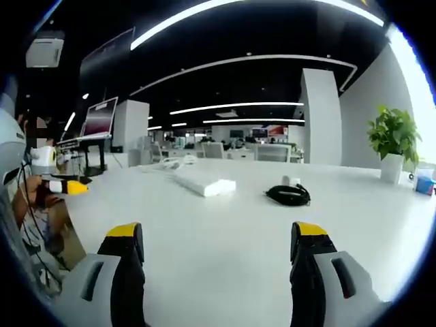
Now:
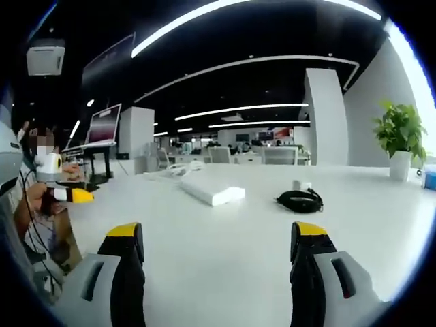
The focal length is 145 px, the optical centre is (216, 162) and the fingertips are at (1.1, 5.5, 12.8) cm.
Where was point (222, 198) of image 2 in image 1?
[214, 190]
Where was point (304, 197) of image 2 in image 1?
[292, 192]
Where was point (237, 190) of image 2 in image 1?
[227, 182]
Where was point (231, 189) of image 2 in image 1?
[222, 181]
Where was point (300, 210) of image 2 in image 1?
[288, 203]
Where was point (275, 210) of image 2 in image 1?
[264, 202]
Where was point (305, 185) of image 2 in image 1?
[294, 181]
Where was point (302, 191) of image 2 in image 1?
[290, 186]
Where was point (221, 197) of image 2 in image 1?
[213, 188]
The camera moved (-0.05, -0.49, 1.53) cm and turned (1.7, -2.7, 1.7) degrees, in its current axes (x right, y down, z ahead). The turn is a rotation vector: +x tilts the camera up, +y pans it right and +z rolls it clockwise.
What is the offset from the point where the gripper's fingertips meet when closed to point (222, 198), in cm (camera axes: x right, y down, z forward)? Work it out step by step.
Same point in image 1: (214, 190)
Lens distortion: small
Corrected for the turn = (214, 190) rotated by (-1.7, 2.7, -1.7) degrees = (222, 194)
Disparity in y = 194 − 198 = -4 px, too small to triangulate
Depth by eye ≈ 30.9 cm
Right of the camera ≈ 1.3 cm
Down from the camera ≈ 7.9 cm
Offset = (right, down, depth) − fingertips = (1.3, 7.9, 30.9) − (1.1, 5.5, 12.8) = (0.2, 2.4, 18.1) cm
If I closed now, would that point be between the fingertips? no
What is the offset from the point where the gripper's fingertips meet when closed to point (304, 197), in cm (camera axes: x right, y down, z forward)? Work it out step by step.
Same point in image 1: (292, 192)
Lens distortion: too large to triangulate
Depth by eye ≈ 27.2 cm
Right of the camera ≈ 19.4 cm
Down from the camera ≈ 7.6 cm
Offset = (right, down, depth) − fingertips = (19.4, 7.6, 27.2) − (1.1, 5.5, 12.8) = (18.3, 2.1, 14.4) cm
If I closed now, would that point be between the fingertips? no
